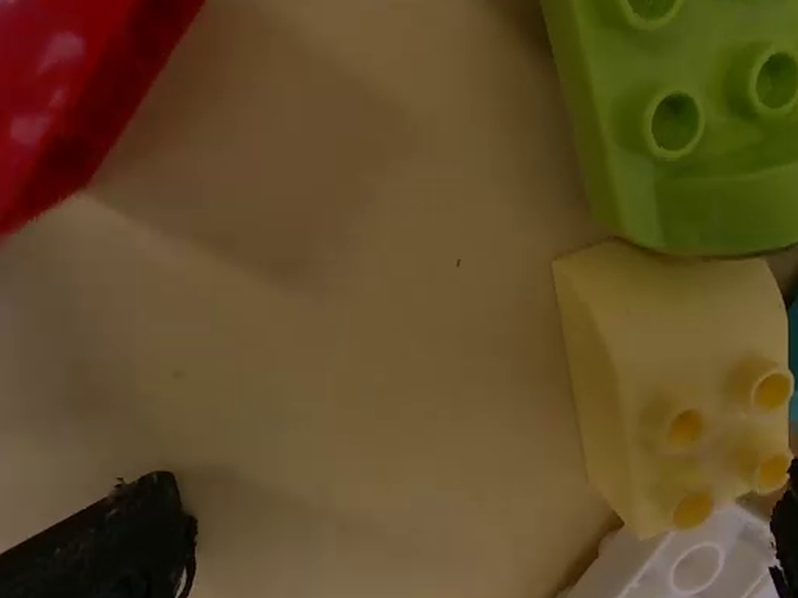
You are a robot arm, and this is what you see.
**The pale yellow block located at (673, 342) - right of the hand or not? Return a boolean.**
true

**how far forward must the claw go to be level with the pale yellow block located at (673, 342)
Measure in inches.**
about 0.5 inches

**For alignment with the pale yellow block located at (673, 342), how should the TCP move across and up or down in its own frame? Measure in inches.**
right by 1.2 inches; up by 0.9 inches

